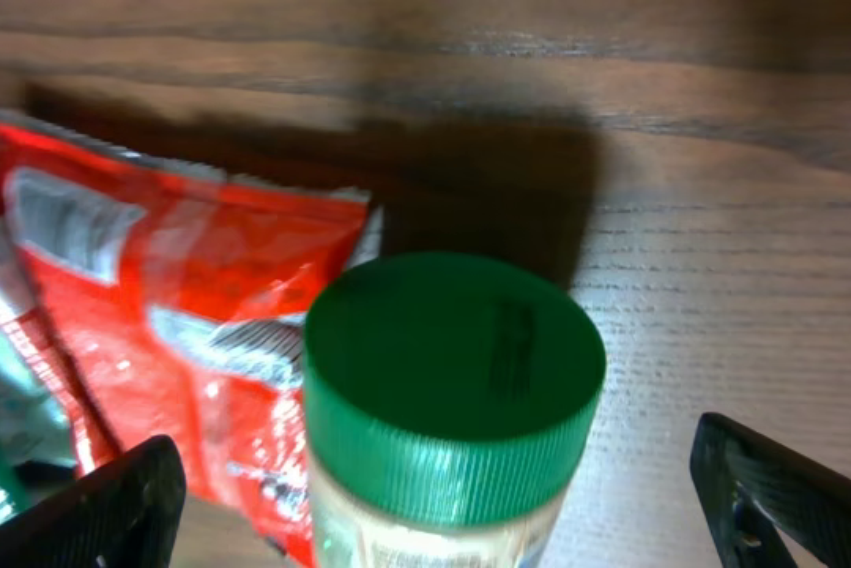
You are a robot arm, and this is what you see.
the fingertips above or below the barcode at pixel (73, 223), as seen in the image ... Below
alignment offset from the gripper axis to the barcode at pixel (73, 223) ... Left: 9.0 cm; up: 3.1 cm
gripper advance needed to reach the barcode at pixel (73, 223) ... 5.2 cm
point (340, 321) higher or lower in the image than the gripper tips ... Higher
